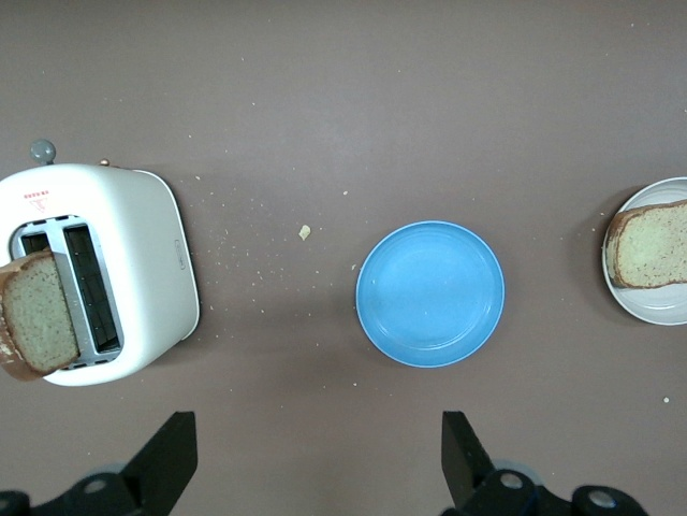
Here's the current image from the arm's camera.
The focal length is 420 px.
Input: To back the gripper away from the toaster along the image's horizontal axis, should it move left or right?
A: right B: left
Output: A
Input: in the image, relative to the toaster, is the blue plate near (430, 292) left or right?
A: left B: right
Output: B
Input: Would advancing the gripper 6.7 inches along its pointing direction carry the fingertips beyond the point level with the blue plate near (430, 292)?
A: Yes B: No
Output: B
